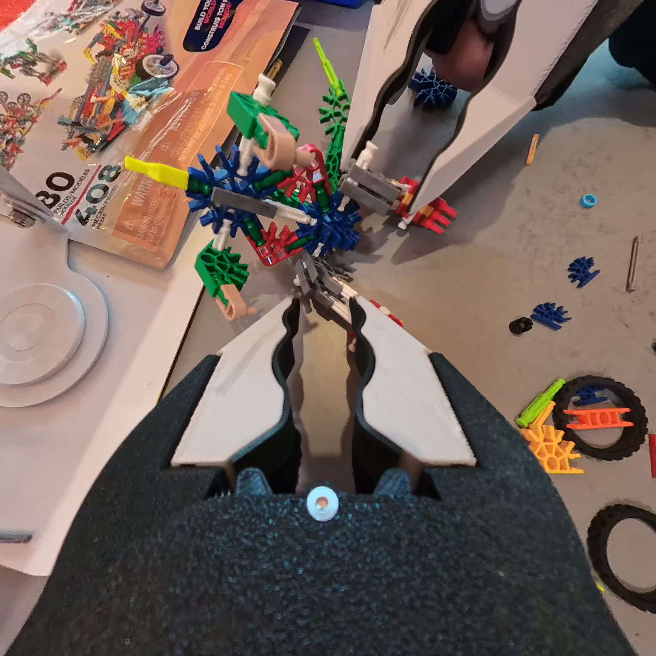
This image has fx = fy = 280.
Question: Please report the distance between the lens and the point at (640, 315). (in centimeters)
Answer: 17.2 cm

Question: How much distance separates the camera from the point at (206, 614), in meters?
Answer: 0.039 m

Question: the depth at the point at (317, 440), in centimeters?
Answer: 15.7 cm

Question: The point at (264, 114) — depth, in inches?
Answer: 3.9 in

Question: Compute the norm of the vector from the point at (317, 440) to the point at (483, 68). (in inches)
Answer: 8.6 in

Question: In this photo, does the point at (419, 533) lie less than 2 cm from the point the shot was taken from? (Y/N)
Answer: N

